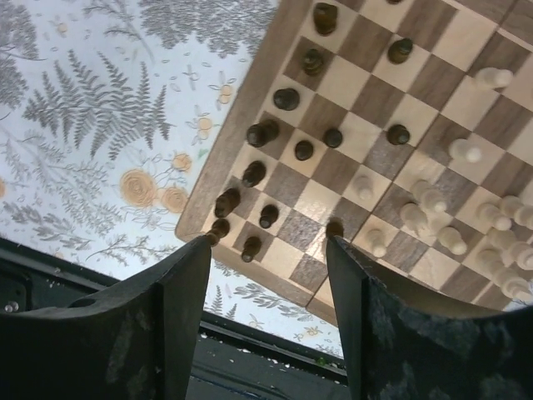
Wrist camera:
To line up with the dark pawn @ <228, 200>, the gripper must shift left.
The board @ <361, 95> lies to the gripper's right.
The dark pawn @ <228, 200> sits 26.1 cm from the camera.
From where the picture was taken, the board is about 24.7 cm away.
